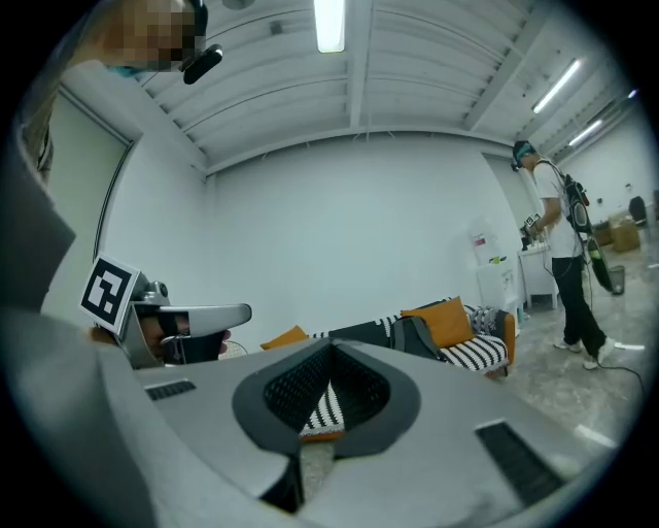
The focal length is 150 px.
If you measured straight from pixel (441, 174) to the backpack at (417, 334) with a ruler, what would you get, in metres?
Taking depth into account, pixel (441, 174) and the backpack at (417, 334) are 1.86 m apart.
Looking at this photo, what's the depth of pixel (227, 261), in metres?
From where the picture was taken, pixel (227, 261) is about 1.51 m away.
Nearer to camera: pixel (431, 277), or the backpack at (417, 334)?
Of pixel (431, 277) and the backpack at (417, 334), the shallower in depth is the backpack at (417, 334).
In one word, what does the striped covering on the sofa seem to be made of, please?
Fabric
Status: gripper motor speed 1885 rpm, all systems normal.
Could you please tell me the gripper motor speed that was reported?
The reported gripper motor speed is 1885 rpm.
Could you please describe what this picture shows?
A fisheye view past a grey gripper shows a white-walled room with a striped sofa and orange cushions, a person close by at the upper left, and another person standing on the right wearing gear on their back.
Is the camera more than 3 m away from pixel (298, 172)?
No.
